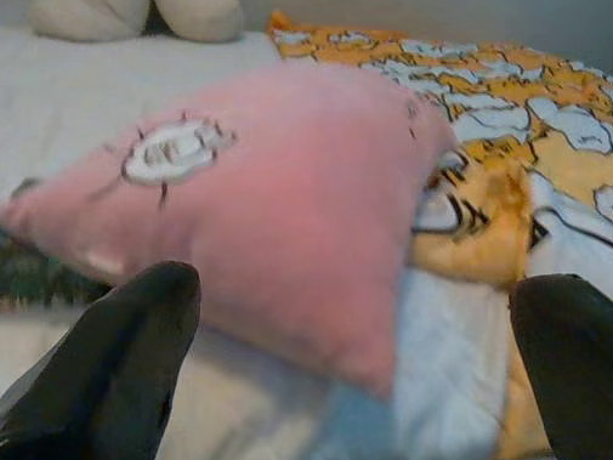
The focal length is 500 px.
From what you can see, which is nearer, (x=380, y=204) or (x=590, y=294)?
(x=590, y=294)

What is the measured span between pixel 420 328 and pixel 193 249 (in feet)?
0.650

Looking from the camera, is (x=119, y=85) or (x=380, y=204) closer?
(x=380, y=204)

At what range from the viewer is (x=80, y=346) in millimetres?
68

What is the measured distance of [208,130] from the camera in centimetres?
35.6

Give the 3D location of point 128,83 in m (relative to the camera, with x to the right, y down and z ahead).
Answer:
(-0.315, -0.258, 0.886)

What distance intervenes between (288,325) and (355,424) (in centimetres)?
10.7

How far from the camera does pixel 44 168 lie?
22.96 inches

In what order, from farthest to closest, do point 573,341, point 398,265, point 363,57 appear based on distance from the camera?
point 363,57 > point 398,265 > point 573,341

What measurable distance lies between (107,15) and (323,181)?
41.72 inches

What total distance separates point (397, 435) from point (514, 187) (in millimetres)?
235

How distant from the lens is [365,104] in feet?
1.400

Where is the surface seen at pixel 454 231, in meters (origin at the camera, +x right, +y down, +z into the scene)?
(0.132, 0.002, 0.442)

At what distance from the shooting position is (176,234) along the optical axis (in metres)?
0.305

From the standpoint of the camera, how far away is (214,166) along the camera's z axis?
1.065 ft

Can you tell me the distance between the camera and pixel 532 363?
3.67 inches

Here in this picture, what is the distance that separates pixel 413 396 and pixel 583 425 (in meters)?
0.302

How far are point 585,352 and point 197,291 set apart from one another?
74 mm

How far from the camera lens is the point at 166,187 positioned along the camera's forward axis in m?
0.317

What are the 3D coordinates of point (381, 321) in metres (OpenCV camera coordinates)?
(0.045, 0.056, 0.300)

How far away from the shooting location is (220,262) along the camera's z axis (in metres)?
0.297

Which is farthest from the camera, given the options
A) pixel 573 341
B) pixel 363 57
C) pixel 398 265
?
pixel 363 57

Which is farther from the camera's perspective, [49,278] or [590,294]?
[49,278]
